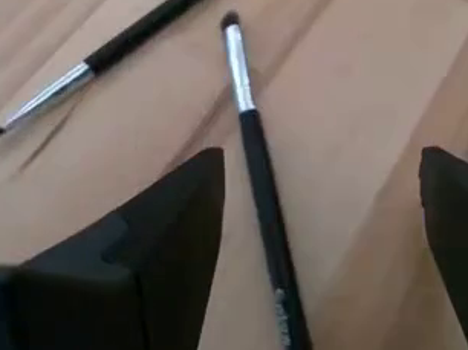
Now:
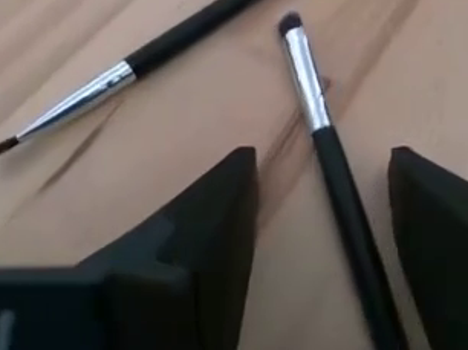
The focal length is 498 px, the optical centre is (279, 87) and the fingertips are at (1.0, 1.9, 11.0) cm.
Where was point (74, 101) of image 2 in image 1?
[45, 97]
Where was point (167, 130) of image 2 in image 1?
[116, 118]
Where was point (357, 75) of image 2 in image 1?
[276, 65]
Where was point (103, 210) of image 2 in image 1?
[64, 184]
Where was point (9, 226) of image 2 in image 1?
out of view
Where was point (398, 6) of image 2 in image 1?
out of view
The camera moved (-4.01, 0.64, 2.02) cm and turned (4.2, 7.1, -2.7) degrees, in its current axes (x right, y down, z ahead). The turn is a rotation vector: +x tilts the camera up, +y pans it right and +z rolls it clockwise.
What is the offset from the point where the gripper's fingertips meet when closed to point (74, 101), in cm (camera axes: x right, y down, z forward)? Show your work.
Match in image 1: (45, 97)
Lens distortion: small
Without the rotation = (45, 97) rotated by (-4.2, -7.1, 2.7) degrees = (-38, 122)
Parallax in x = -38 - 74 = -112 px
Pixels from centre = -38 - 279 = -317 px
Depth = (focal length * move right - pixels from centre * move ahead) / parallax = (498 * (-4.01) - (-317) * 2.02) / (-112) = (-1996.98 - (-640.34)) / (-112) = -1356.64 / (-112) = 12.1 cm
Right of the camera = (x - centre x) * depth / focal length = (74 - 279) * 12.1 / 498 = -5.0 cm
Down from the camera = (y - centre y) * depth / focal length = (101 - 87) * 12.1 / 498 = 0.3 cm
Offset = (right, down, depth) - fingertips = (-5.0, 0.3, 12.1) - (1.0, 1.9, 11.0) = (-6.0, -1.6, 1.1) cm
Between the fingers? no
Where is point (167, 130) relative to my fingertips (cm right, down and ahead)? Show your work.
Match in image 1: (116, 118)
Lens distortion: small
Without the rotation = (116, 118) rotated by (-4.2, -7.1, 2.7) degrees = (41, 148)
Parallax in x = 41 - 167 = -126 px
Pixels from centre = 41 - 279 = -238 px
Depth = (focal length * move right - pixels from centre * move ahead) / parallax = (498 * (-4.01) - (-238) * 2.02) / (-126) = (-1996.98 - (-480.76)) / (-126) = -1516.22 / (-126) = 12.0 cm
Right of the camera = (x - centre x) * depth / focal length = (167 - 279) * 12.0 / 498 = -2.7 cm
Down from the camera = (y - centre y) * depth / focal length = (130 - 87) * 12.0 / 498 = 1.0 cm
Offset = (right, down, depth) - fingertips = (-2.7, 1.0, 12.0) - (1.0, 1.9, 11.0) = (-3.7, -0.9, 1.0) cm
Between the fingers? maybe
